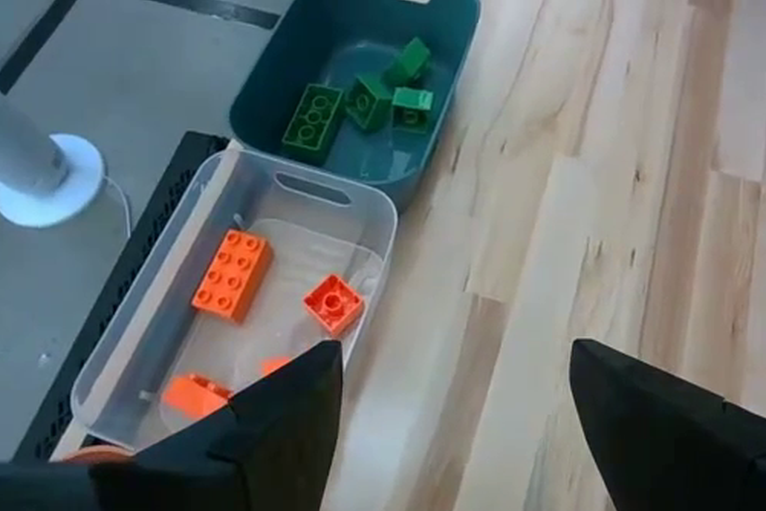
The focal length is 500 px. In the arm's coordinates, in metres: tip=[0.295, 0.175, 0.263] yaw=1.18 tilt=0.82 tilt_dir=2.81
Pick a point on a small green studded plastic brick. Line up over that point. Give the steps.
Small green studded plastic brick: at (369, 97)
Where the gripper would land: (449, 477)
Gap right in the image: about -0.056 m
Gap up in the image: about 0.291 m
Image right, in the arm's axes = (cos(yaw), sin(yaw)) = (cos(1.18), sin(1.18)) = (0.381, 0.925)
Image up, in the arm's axes = (-sin(yaw), cos(yaw)) = (-0.925, 0.381)
Move = gap right * image right + gap up * image up = -0.056 * (0.381, 0.925) + 0.291 * (-0.925, 0.381) = (-0.291, 0.059) m
Goal = tip + move = (0.295, 0.175) + (-0.291, 0.059) = (0.004, 0.234) m
Distance to move = sqrt((-0.291)^2 + 0.059^2) = 0.297 m
Lined up before moving (within 0.02 m)? 0.297 >= 0.02, so no
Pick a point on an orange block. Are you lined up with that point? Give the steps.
Orange block: at (243, 256)
Where the gripper would land: (449, 477)
Gap right in the image: about -0.147 m
Gap up in the image: about 0.150 m
Image right, in the arm's axes = (cos(yaw), sin(yaw)) = (cos(1.18), sin(1.18)) = (0.381, 0.925)
Image up, in the arm's axes = (-sin(yaw), cos(yaw)) = (-0.925, 0.381)
Move = gap right * image right + gap up * image up = -0.147 * (0.381, 0.925) + 0.150 * (-0.925, 0.381) = (-0.195, -0.079) m
Goal = tip + move = (0.295, 0.175) + (-0.195, -0.079) = (0.100, 0.096) m
Distance to move = sqrt((-0.195)^2 + (-0.079)^2) = 0.210 m
Lined up (within 0.02 m)? 0.210 >= 0.02, so no
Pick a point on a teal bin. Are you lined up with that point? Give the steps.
Teal bin: at (338, 39)
Where the gripper would land: (449, 477)
Gap right in the image: about -0.089 m
Gap up in the image: about 0.376 m
Image right, in the arm's axes = (cos(yaw), sin(yaw)) = (cos(1.18), sin(1.18)) = (0.381, 0.925)
Image up, in the arm's axes = (-sin(yaw), cos(yaw)) = (-0.925, 0.381)
Move = gap right * image right + gap up * image up = -0.089 * (0.381, 0.925) + 0.376 * (-0.925, 0.381) = (-0.382, 0.061) m
Goal = tip + move = (0.295, 0.175) + (-0.382, 0.061) = (-0.087, 0.236) m
Distance to move = sqrt((-0.382)^2 + 0.061^2) = 0.387 m
Lined up (within 0.02 m)? 0.387 >= 0.02, so no
